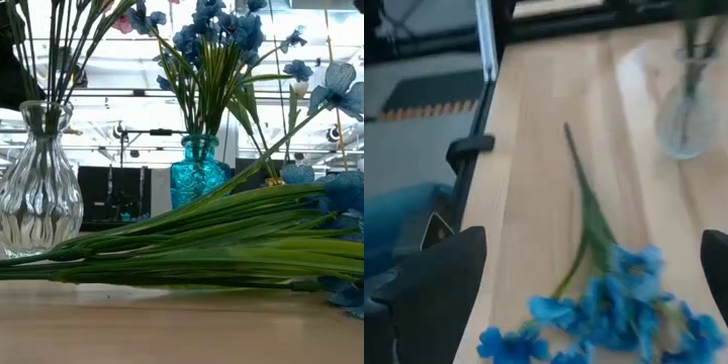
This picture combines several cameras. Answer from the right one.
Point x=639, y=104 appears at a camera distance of 41 centimetres.
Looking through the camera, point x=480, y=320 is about 27 centimetres away.
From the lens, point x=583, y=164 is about 36 centimetres away.
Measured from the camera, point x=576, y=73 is 49 centimetres away.
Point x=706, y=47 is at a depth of 26 centimetres.
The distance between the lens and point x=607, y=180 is 34 centimetres.
